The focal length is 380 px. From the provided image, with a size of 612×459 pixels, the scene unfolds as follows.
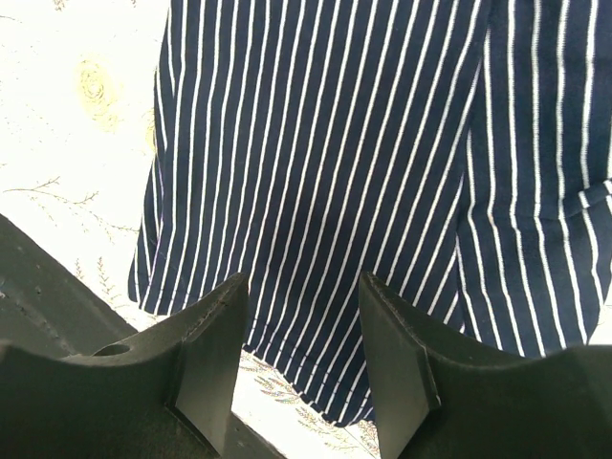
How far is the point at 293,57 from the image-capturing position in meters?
0.139

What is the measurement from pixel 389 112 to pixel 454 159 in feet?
0.092

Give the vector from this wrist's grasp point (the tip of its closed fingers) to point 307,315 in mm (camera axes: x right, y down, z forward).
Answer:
(2, 19, 25)

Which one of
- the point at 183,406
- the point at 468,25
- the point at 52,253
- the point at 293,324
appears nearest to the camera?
the point at 183,406

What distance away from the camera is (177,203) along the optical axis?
0.586 ft

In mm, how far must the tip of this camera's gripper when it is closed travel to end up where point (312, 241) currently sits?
20

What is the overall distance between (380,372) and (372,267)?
0.173ft

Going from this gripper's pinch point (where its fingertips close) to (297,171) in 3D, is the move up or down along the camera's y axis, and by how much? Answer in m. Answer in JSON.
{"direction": "up", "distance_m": 0.044}

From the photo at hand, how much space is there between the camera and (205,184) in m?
0.172

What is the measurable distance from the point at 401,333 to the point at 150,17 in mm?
160

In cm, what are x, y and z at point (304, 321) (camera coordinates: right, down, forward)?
(-0.1, 4.1, 17.6)

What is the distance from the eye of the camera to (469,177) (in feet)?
0.428

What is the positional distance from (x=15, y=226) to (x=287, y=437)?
0.213 metres

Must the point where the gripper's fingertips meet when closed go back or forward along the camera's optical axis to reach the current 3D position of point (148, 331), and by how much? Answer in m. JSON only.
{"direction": "back", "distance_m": 0.060}

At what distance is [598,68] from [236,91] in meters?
0.122

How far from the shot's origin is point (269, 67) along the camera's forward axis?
0.471ft

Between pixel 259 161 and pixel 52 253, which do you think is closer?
pixel 259 161

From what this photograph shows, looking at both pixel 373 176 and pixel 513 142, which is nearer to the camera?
pixel 513 142

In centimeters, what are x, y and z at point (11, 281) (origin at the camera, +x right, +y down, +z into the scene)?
(-20.5, 3.3, 25.8)

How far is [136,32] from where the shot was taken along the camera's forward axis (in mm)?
161

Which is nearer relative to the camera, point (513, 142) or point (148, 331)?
point (148, 331)

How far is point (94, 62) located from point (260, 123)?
0.090m

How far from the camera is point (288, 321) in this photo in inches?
7.08

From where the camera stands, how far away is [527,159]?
0.122m

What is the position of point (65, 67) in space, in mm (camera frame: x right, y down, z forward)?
(-117, -81, 181)

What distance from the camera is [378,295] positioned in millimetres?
116

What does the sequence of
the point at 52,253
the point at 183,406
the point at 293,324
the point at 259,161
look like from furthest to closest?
the point at 52,253 → the point at 293,324 → the point at 259,161 → the point at 183,406
